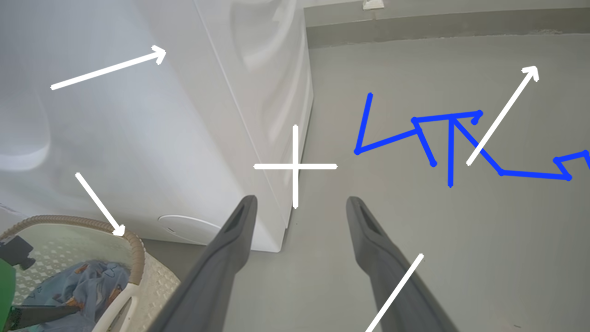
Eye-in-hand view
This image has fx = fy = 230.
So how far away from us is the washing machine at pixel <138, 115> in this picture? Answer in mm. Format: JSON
{"answer_mm": 154}

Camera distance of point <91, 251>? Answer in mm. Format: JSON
{"answer_mm": 359}

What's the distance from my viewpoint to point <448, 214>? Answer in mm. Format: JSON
{"answer_mm": 366}

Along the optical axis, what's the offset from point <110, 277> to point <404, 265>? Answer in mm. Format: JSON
{"answer_mm": -289}

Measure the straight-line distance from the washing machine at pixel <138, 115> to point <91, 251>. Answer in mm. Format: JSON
{"answer_mm": 346}

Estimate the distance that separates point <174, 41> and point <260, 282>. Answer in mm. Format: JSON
{"answer_mm": 326}

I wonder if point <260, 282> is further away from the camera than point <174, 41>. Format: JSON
{"answer": true}

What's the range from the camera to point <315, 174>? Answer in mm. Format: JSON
{"answer_mm": 475}

